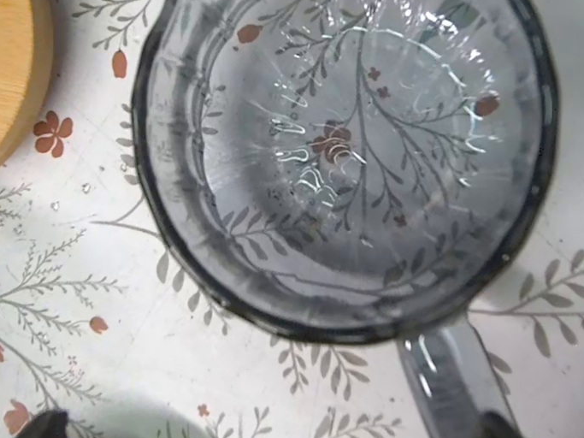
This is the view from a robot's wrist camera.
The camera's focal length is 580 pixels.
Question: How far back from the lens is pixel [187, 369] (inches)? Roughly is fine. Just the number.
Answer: 8

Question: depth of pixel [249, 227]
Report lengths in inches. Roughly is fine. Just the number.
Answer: 8

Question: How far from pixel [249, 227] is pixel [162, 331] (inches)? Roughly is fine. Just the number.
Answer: 2

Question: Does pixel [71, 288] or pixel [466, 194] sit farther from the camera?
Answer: pixel [71, 288]

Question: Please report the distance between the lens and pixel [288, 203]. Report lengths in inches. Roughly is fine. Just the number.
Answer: 8

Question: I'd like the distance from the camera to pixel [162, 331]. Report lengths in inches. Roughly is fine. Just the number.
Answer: 8

